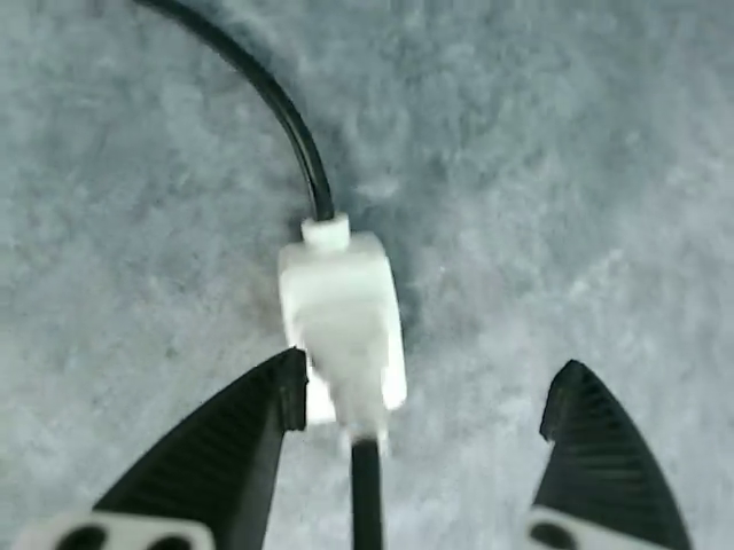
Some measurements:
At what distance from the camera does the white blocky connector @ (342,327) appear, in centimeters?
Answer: 13.2
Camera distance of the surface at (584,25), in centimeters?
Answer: 14.0
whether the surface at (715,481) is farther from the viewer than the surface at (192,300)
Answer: Yes
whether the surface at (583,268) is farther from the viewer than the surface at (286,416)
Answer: Yes
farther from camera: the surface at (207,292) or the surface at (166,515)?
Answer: surface at (207,292)
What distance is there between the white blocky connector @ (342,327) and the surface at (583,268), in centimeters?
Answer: 8.6
